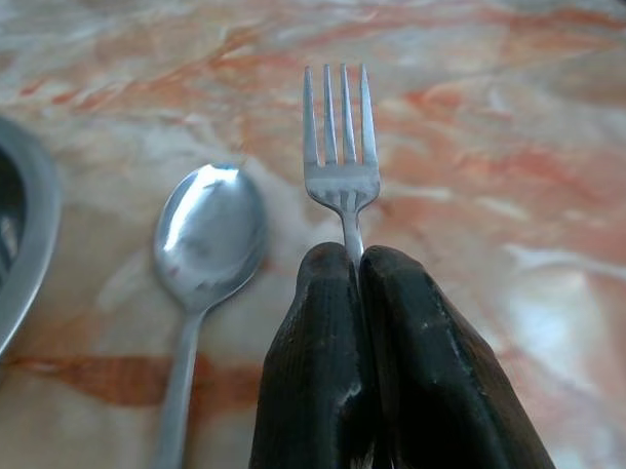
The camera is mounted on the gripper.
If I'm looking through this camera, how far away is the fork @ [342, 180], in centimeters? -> 13.6 centimeters
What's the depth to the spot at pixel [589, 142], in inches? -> 8.6 inches
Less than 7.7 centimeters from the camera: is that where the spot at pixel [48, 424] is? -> nope
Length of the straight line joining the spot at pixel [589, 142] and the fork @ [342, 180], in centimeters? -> 16.4 centimeters
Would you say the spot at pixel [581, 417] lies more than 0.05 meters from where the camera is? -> yep
